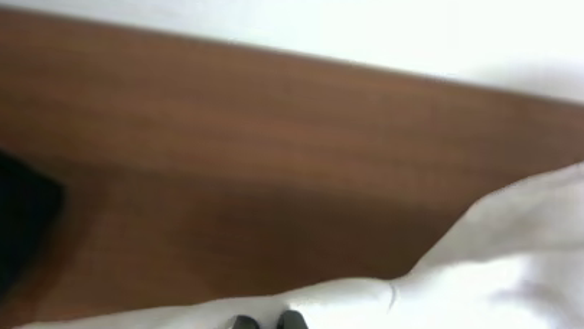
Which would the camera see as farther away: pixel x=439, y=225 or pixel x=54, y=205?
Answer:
Pixel x=439, y=225
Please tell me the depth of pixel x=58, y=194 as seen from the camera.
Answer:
About 0.315 m
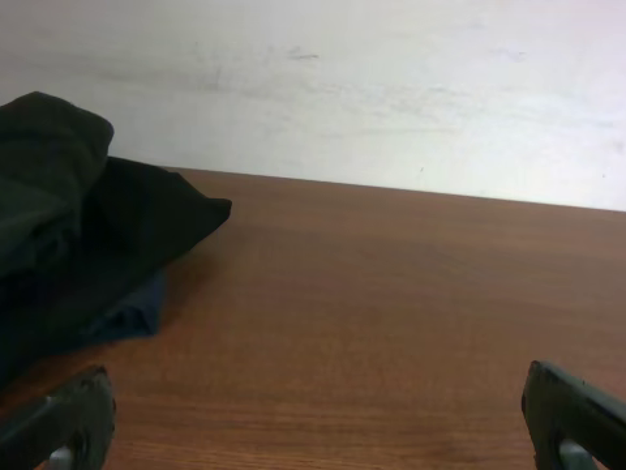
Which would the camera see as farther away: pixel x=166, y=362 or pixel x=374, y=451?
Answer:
Pixel x=166, y=362
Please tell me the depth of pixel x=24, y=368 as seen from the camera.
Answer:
About 0.266 m
